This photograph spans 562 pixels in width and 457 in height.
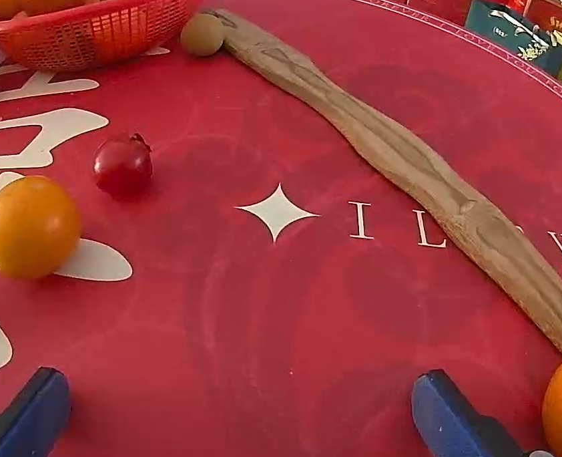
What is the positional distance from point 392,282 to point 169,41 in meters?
0.205

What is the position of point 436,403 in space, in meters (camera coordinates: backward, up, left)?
(-0.093, -0.044, -0.040)

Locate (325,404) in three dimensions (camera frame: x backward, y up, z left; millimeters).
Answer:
(-108, -49, -13)

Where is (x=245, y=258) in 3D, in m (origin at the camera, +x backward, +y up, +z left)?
(-0.138, -0.010, 0.012)

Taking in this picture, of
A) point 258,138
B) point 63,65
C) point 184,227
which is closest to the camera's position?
point 184,227

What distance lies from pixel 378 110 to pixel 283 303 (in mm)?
124

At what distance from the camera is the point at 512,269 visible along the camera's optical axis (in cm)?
13.5

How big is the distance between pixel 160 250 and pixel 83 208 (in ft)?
0.131

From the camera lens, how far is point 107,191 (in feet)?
0.474

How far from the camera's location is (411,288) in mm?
136

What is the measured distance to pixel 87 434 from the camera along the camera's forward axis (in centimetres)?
9.5

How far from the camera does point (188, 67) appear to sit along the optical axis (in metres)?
0.219

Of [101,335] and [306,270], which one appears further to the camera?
[306,270]

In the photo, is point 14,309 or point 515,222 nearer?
point 14,309

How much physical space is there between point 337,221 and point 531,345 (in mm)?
87

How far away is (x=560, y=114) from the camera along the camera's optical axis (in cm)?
23.9

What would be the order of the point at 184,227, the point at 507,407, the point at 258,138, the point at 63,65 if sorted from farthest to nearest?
the point at 63,65 > the point at 258,138 > the point at 184,227 > the point at 507,407

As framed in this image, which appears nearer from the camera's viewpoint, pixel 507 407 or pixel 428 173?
pixel 507 407

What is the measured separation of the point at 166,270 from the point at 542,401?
0.450 feet

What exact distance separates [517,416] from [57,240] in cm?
15.8

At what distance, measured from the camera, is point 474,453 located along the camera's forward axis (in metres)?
0.071

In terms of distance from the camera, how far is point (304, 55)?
0.219 metres

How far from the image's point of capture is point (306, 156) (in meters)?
0.175
